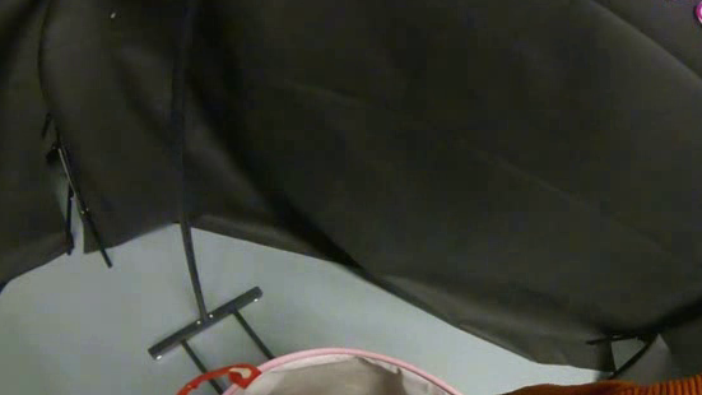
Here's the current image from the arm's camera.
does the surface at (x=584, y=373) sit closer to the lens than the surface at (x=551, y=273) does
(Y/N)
N.
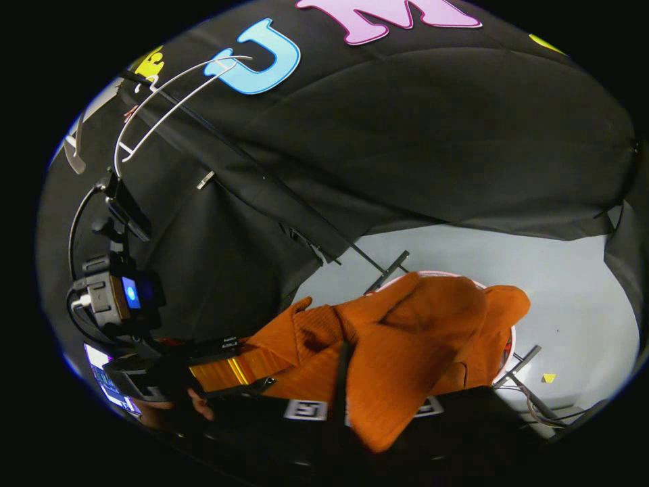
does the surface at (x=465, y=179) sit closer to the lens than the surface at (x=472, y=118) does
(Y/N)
N.
